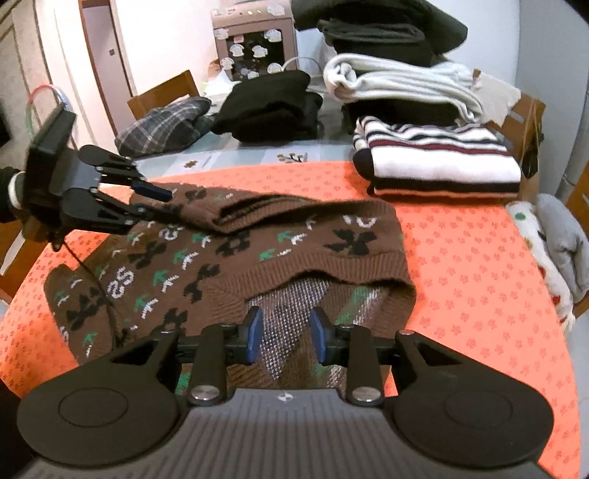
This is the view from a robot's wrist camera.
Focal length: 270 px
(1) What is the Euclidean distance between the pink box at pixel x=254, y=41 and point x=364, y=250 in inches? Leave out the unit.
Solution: 34.1
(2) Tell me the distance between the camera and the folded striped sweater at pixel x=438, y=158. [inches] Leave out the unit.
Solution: 11.8
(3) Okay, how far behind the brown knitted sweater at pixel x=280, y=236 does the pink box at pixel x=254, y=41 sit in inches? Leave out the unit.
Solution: 16.7
